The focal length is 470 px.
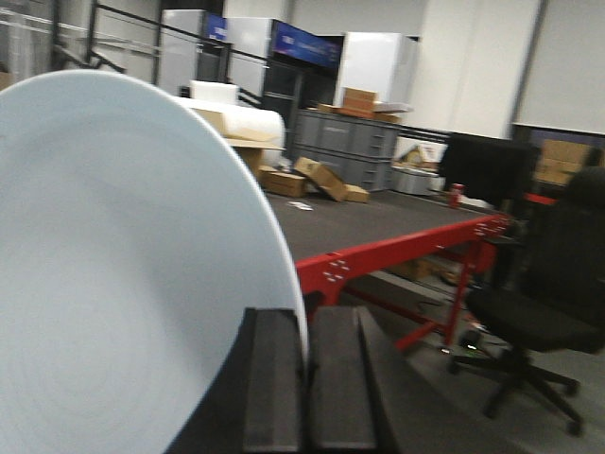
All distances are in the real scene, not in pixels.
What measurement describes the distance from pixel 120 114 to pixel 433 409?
13.9 cm

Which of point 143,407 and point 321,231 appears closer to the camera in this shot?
point 143,407

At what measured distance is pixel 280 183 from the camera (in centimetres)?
220.8

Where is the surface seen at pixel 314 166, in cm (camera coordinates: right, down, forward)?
(5.4, -20.5, 215.7)

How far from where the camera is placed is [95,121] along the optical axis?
0.17m

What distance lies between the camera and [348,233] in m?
1.66

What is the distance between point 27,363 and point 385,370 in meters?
0.15

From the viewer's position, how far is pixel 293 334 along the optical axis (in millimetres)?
105

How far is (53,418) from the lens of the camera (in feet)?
0.56

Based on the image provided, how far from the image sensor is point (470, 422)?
0.08m

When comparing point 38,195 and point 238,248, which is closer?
point 238,248

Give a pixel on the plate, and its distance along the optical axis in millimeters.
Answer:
(113,265), 175 millimeters

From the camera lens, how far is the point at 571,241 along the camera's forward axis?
2030 mm

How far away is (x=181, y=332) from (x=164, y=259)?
2.6 cm

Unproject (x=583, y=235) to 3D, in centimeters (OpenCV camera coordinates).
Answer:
(119.1, 10.5, 200.3)

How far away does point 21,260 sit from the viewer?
18.5 centimetres

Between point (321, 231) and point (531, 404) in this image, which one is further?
point (531, 404)

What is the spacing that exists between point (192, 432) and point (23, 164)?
0.15 metres
